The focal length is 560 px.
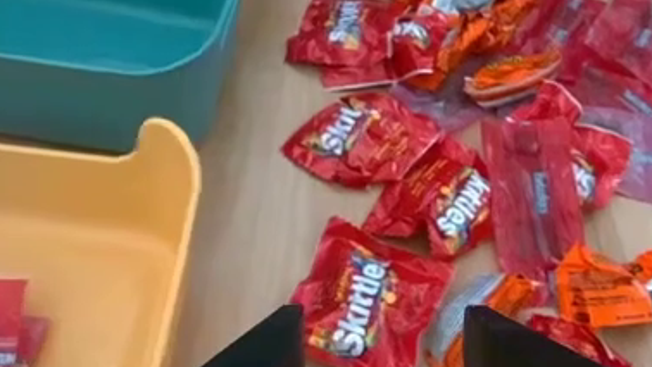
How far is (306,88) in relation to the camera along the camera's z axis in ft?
1.189

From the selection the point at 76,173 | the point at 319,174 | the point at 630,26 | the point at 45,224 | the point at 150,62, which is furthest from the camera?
the point at 630,26

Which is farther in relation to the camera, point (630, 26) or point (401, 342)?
point (630, 26)

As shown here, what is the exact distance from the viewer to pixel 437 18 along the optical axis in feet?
1.277

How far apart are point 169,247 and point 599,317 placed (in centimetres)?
21.7

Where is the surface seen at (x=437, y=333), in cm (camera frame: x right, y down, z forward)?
(5.3, 7.1, 26.0)

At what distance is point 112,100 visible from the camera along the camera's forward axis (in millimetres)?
262

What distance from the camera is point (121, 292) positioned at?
264 mm

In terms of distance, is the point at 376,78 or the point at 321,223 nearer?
the point at 321,223

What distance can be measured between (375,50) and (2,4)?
23.8cm

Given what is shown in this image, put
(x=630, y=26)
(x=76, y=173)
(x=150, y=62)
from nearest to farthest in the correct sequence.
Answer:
(x=76, y=173)
(x=150, y=62)
(x=630, y=26)

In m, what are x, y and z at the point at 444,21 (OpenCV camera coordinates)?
(0.081, -0.109, 0.387)

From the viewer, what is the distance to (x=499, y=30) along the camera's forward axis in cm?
38.6

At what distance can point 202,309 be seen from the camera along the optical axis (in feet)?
0.880

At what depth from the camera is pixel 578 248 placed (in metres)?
0.289

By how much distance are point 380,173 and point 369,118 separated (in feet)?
0.110

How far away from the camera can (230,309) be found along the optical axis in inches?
10.60

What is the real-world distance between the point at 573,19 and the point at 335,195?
0.244 meters

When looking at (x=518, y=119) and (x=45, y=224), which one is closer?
(x=45, y=224)

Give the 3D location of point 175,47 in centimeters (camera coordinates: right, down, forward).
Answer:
(-9.5, -8.5, 36.4)

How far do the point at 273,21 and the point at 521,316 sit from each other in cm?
25.5

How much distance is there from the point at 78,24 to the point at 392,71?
0.658 ft

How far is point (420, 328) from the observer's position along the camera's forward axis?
0.859 ft
